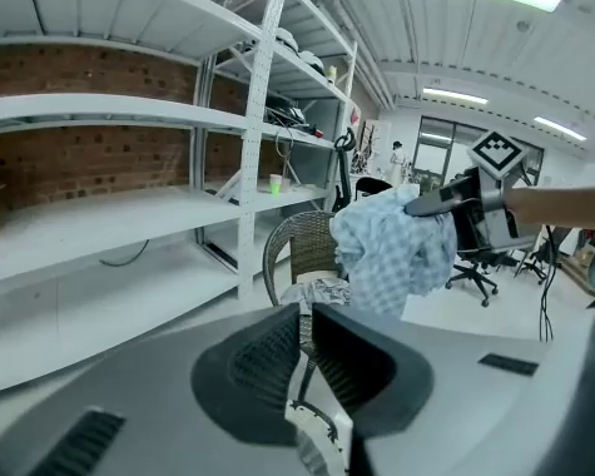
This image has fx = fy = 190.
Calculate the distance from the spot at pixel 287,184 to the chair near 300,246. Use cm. About 67.0 centimeters
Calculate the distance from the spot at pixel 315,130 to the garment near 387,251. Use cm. About 115.6 centimeters
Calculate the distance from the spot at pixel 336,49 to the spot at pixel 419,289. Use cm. About 187.2 centimeters
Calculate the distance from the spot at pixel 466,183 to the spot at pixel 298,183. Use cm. About 164.2 centimeters
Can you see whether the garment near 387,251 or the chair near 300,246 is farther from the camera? The chair
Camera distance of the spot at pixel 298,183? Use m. About 1.756 meters
